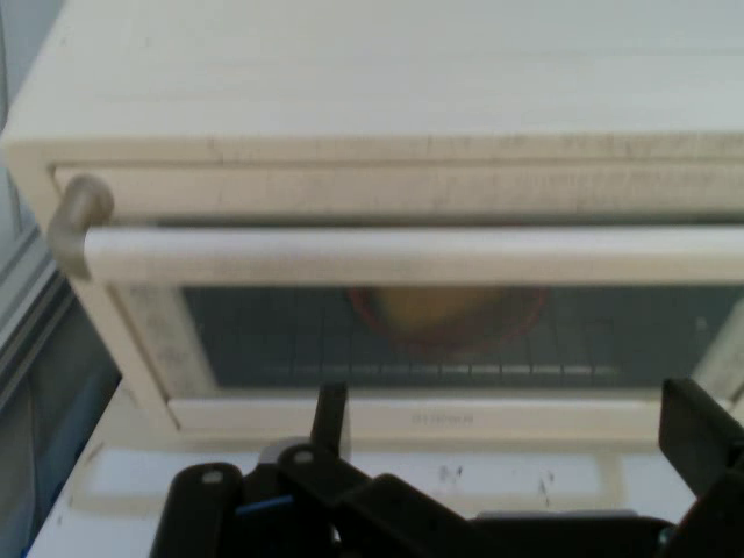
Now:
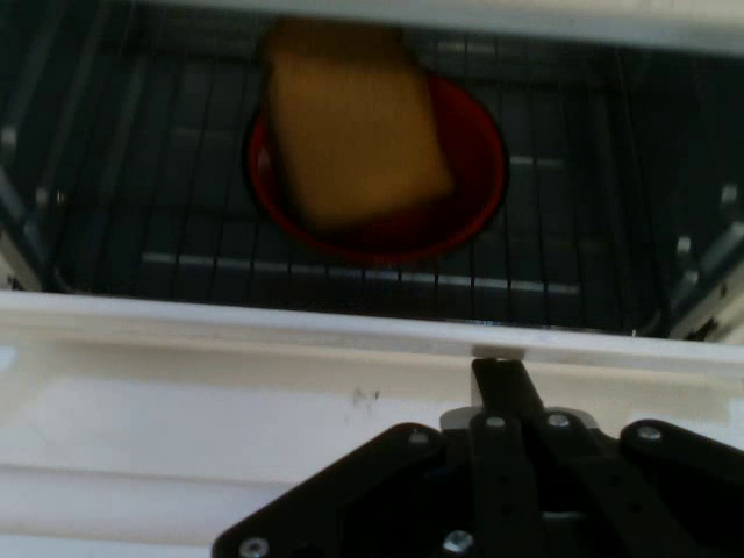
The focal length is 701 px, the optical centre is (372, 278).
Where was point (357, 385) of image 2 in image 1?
[443, 465]
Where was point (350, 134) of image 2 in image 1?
hidden
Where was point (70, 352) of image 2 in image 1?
[211, 449]
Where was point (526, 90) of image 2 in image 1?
hidden
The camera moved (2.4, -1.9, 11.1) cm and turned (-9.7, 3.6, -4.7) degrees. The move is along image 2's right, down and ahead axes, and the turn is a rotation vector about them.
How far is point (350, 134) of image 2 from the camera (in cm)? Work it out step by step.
In image 1: hidden, so can't triangulate
Depth by eye ≈ 40.1 cm
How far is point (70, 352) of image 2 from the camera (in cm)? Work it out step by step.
In image 1: (211, 449)
Lens distortion: small
Corrected for the turn = (211, 449) rotated by (9.7, -3.6, 4.7) degrees = (160, 314)
Disparity in x = 160 - 70 = 90 px
Pixels from centre = 160 - 372 = -212 px
Depth = (focal length * move right - pixels from centre * move ahead) / disparity = (701 * 2.4 - (-212) * 11.1) / 90 = (1682.4 - (-2353.2)) / 90 = 4035.6 / 90 = 44.8 cm
